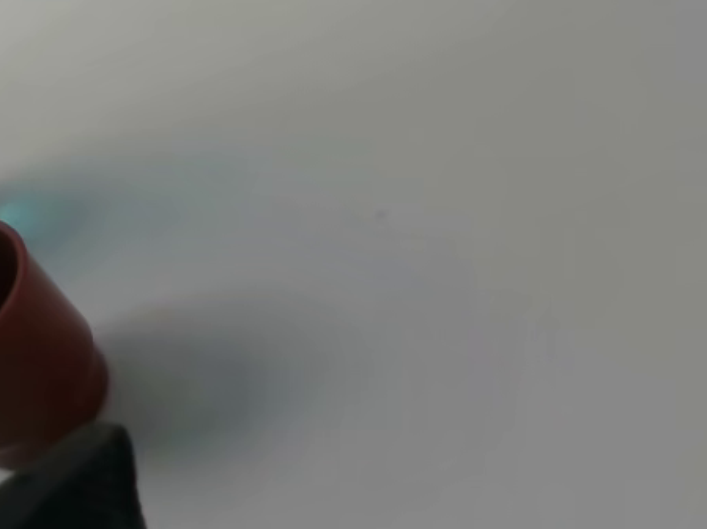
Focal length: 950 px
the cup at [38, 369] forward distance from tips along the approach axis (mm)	215
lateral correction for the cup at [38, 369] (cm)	left: 16.8
